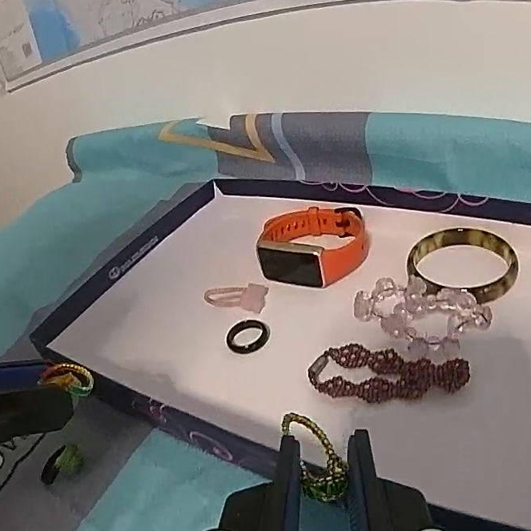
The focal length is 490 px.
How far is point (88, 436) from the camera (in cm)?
22.8
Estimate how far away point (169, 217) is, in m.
0.329
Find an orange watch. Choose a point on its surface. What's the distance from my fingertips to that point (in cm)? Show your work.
Where the fingertips would meet: at (323, 463), depth ~ 12.9 cm
Orange watch: at (287, 261), depth ~ 27.2 cm
Forward = object depth - fingertip depth = 27.2 - 12.9 = 14.3 cm
Right of the fingertips ~ -1.9 cm
Down from the fingertips ~ -7.4 cm
Distance = sqrt(forward**2 + right**2 + down**2) = sqrt(14.3**2 + (-1.9)**2 + (-7.4)**2) = 16.2 cm
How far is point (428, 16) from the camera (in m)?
0.292
